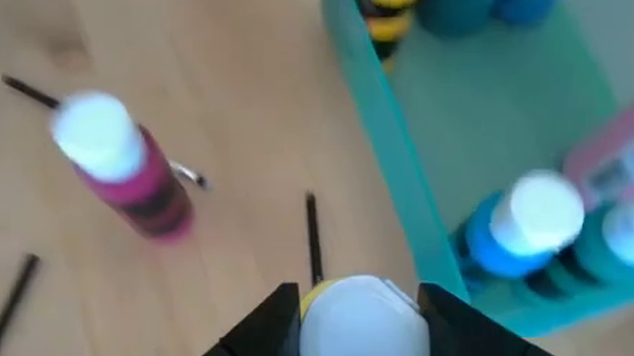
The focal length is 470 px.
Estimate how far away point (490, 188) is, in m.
0.277
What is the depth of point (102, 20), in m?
0.299
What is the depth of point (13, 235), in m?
0.253
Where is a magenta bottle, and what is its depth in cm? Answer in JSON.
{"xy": [113, 152], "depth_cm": 16.7}
